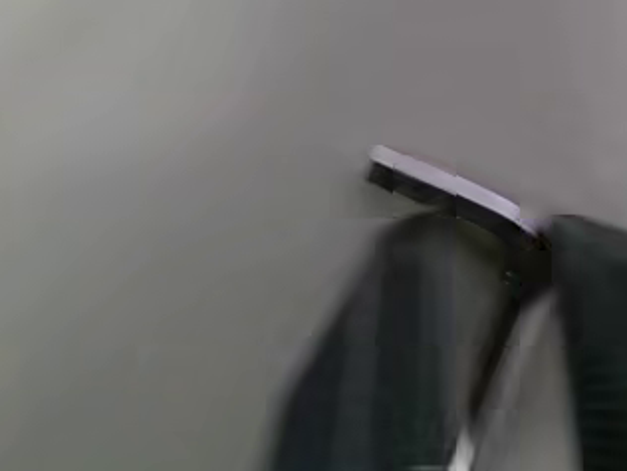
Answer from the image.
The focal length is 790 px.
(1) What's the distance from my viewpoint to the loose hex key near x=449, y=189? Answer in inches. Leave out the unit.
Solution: 4.2
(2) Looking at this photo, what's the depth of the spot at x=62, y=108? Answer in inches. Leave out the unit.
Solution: 4.4
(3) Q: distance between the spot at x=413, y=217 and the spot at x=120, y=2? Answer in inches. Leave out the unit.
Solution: 2.0
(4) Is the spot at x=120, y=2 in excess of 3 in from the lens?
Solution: yes
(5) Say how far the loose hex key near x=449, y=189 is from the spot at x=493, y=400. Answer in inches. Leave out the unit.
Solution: 1.1
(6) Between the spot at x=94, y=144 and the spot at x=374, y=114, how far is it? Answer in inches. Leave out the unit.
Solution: 1.6
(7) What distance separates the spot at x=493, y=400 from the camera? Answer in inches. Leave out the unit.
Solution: 3.7
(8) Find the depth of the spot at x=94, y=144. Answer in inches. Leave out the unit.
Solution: 4.4
